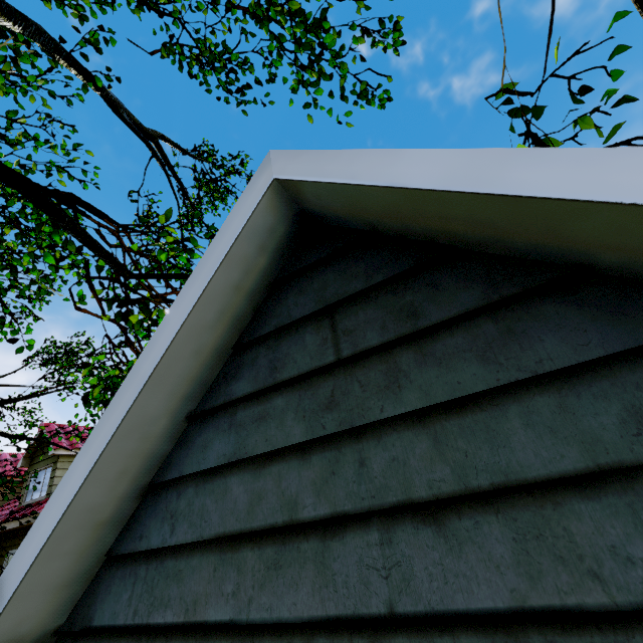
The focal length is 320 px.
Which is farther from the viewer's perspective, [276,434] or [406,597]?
[276,434]

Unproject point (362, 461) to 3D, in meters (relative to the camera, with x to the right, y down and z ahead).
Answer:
(0.13, 0.46, 1.05)

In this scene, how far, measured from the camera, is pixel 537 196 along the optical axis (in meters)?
0.77

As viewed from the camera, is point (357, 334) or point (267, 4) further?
point (267, 4)

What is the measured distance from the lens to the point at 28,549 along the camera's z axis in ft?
4.20

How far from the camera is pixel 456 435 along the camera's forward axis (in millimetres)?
940

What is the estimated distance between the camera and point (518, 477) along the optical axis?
83 centimetres

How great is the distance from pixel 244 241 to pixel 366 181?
0.58 m

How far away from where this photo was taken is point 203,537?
1237mm

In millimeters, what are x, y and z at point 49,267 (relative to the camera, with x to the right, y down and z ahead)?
(-5045, -998, 5969)

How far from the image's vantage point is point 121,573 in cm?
139

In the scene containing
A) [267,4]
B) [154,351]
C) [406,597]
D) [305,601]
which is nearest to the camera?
[406,597]

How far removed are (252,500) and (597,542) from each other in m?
1.01

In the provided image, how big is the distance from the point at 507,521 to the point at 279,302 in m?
1.12

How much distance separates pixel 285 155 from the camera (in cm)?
137

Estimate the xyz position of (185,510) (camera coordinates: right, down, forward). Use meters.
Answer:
(-0.57, 0.79, 1.33)

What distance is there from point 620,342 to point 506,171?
53cm

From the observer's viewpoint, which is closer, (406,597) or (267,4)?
(406,597)

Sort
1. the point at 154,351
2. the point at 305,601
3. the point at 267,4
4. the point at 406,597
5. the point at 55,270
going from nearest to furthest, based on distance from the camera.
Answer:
the point at 406,597 → the point at 305,601 → the point at 154,351 → the point at 267,4 → the point at 55,270

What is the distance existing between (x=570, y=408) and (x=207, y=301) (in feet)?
4.19

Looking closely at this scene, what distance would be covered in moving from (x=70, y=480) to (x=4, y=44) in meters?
7.46

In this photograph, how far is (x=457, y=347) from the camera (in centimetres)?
103

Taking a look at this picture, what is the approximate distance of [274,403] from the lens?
1310 mm
